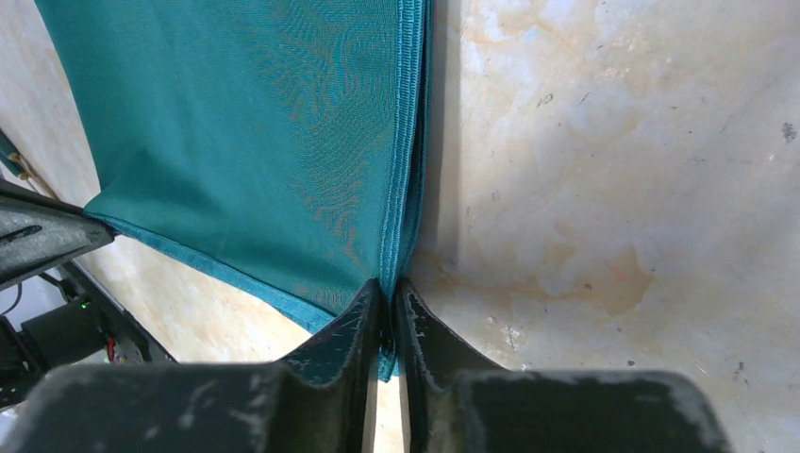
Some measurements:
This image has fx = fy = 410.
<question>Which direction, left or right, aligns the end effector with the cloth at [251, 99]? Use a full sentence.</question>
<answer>To reach the cloth at [251, 99], the hand has to go left.</answer>
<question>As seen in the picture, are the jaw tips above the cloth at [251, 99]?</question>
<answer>No.</answer>
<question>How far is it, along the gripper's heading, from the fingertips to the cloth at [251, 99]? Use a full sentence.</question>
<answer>Along the gripper's pointing direction, the cloth at [251, 99] lies ahead of the fingertips by 0.063 metres.</answer>
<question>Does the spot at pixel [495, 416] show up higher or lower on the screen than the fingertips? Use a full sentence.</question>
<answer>The spot at pixel [495, 416] is lower in the photo.</answer>
